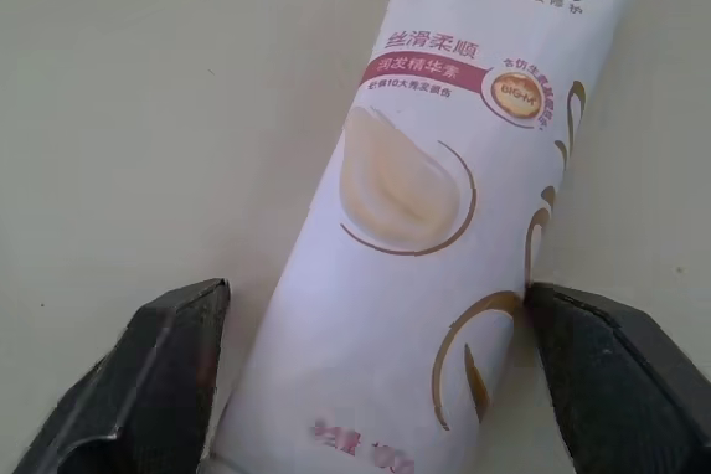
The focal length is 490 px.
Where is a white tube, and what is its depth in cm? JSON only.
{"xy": [344, 444], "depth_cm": 7.6}
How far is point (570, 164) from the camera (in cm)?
11.1
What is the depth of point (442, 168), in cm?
8.8
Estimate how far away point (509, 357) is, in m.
0.101
